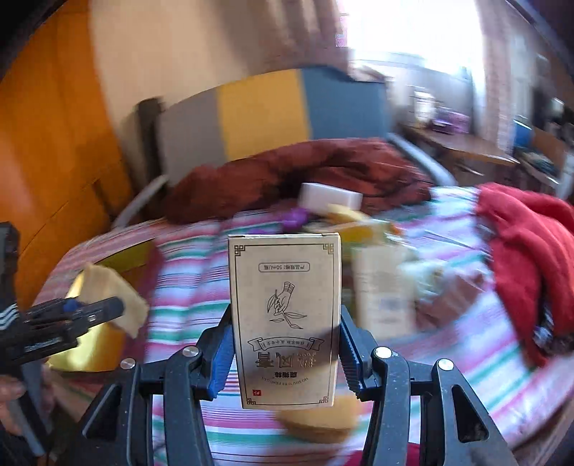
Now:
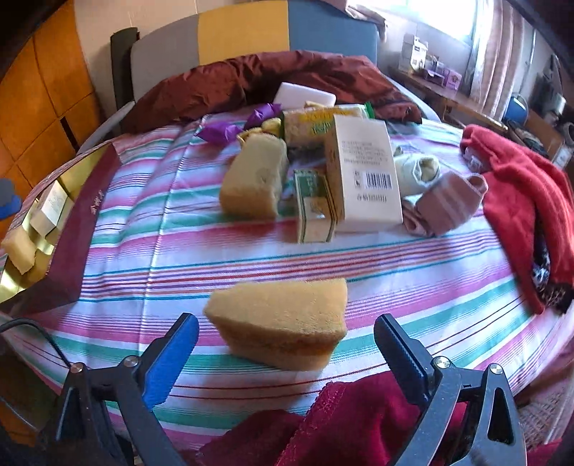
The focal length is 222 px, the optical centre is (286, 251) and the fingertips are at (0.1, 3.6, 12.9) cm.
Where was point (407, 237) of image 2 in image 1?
[418, 335]
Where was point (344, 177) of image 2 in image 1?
[368, 306]
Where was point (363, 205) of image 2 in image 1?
[381, 328]
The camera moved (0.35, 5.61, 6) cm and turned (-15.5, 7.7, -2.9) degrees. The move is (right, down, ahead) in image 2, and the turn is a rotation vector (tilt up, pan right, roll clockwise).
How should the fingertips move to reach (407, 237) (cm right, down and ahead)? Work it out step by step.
In image 1: (418, 335)
Lens distortion: too large to triangulate
Depth by eye ≈ 19.7 cm
Right of the camera ≈ 12.1 cm
Down from the camera ≈ -1.4 cm
From the fingertips = (right, down, depth) - fingertips = (12.1, -1.4, 19.7) - (0.1, 3.6, 12.9) = (12.0, -5.0, 6.8) cm
Between the fingers? no
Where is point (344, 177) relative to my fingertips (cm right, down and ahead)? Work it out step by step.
In image 1: (368, 306)
Lens distortion: too large to triangulate
Depth by eye ≈ 15.5 cm
Right of the camera ≈ 4.4 cm
Down from the camera ≈ -5.5 cm
From the fingertips = (right, down, depth) - fingertips = (4.4, -5.5, 15.5) - (0.1, 3.6, 12.9) = (4.3, -9.1, 2.6) cm
Between the fingers? no
